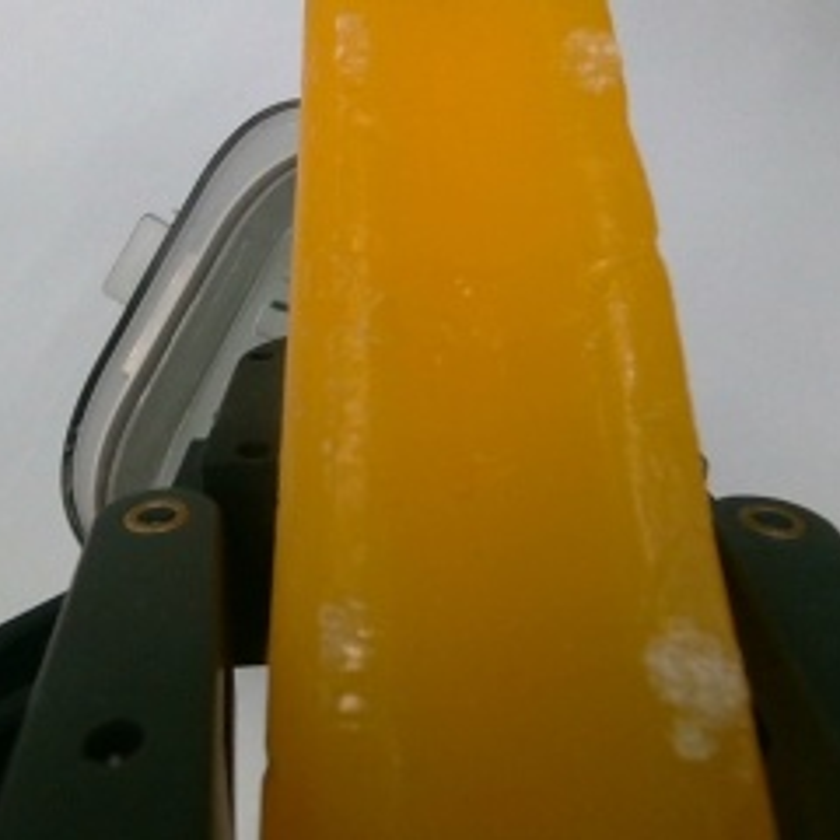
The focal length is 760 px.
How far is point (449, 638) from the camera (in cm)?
6.5
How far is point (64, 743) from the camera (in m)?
0.053
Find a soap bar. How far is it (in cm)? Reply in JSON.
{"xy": [509, 687], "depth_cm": 6.3}
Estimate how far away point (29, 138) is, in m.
0.241
